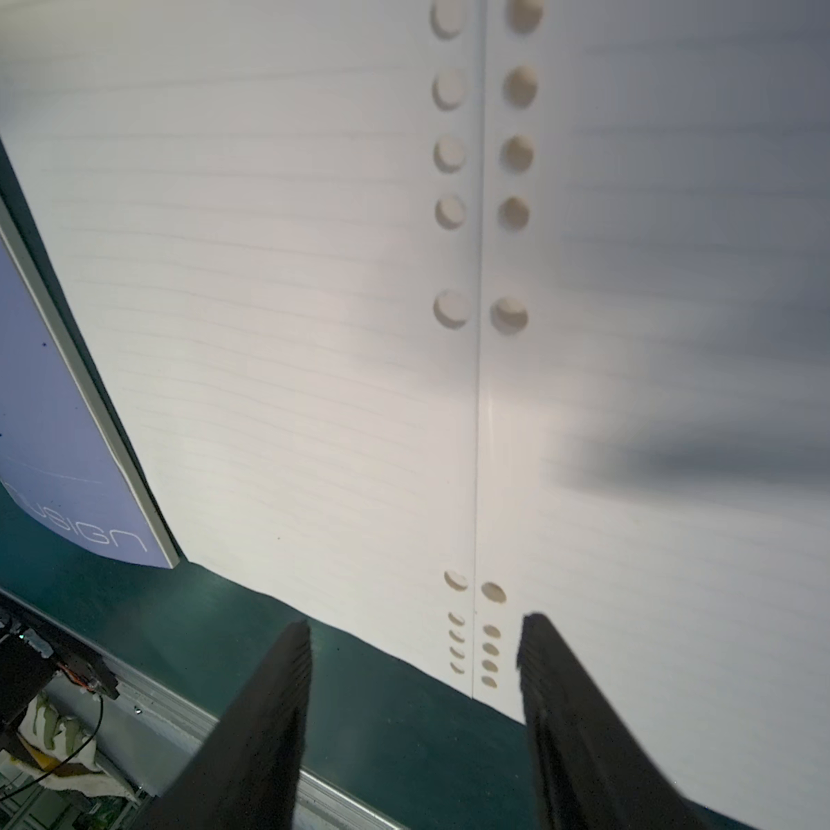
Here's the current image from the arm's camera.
how do i move the hand so it points straight at the notebook at (565, 306), left/right and up/down
Reply in plain English.
Move 1.2 inches right and 2.4 inches up to align with the notebook at (565, 306).
Estimate the camera's range to the notebook at (565, 306). Reply in plain English.
Around 3.6 inches.
